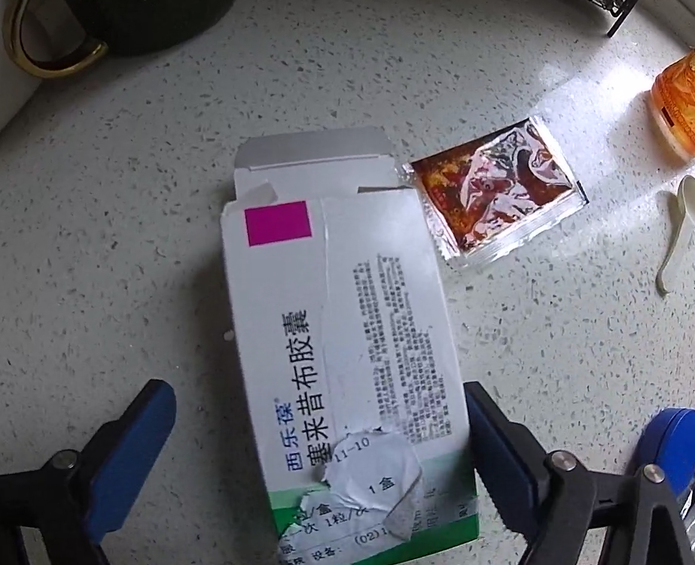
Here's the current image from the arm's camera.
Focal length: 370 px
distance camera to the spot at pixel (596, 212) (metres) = 0.142
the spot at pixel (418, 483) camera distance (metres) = 0.088
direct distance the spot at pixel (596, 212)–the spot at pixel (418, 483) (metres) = 0.142
